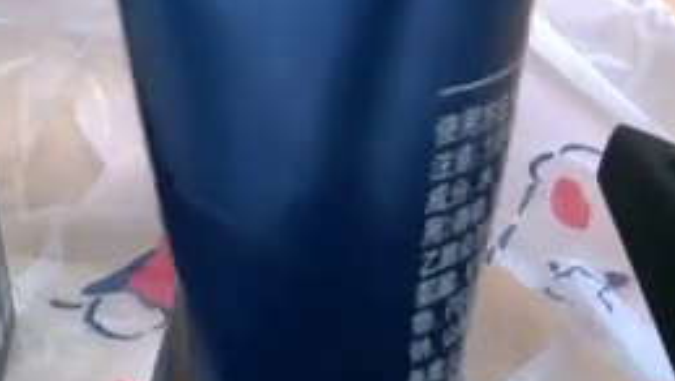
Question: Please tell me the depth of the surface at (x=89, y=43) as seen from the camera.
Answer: The distance from the camera to the surface at (x=89, y=43) is 22.5 cm.

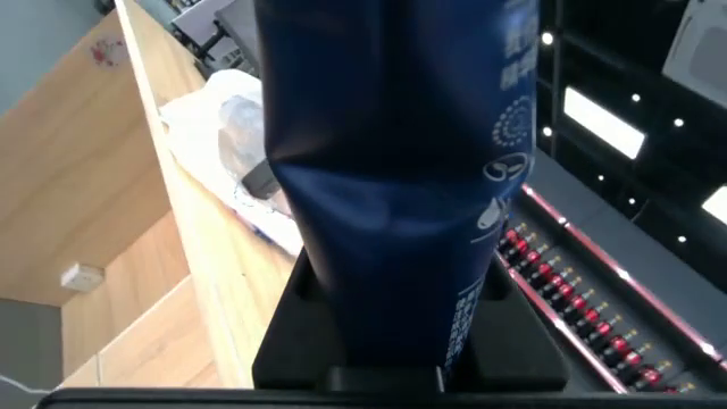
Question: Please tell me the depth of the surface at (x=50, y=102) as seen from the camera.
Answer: The distance from the camera to the surface at (x=50, y=102) is 88.9 cm.

